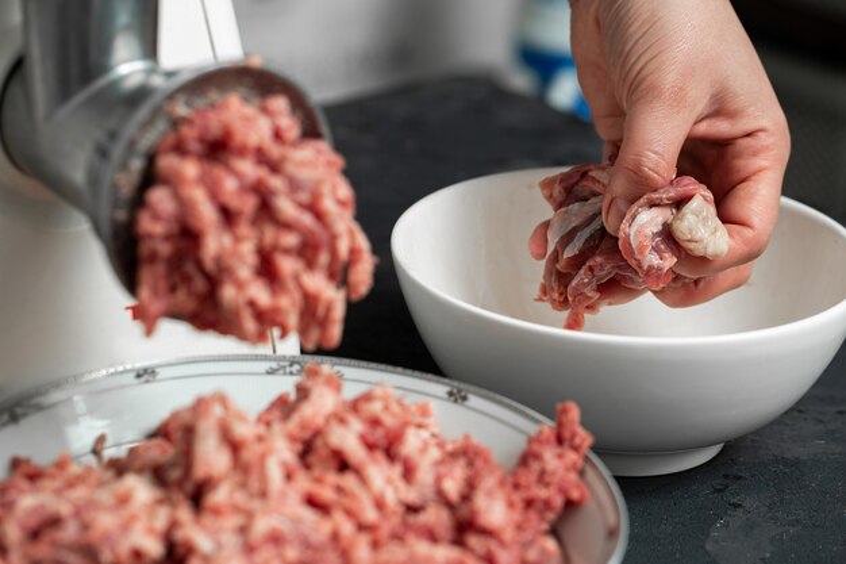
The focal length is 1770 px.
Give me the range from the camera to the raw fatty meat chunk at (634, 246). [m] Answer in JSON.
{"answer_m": 0.661}
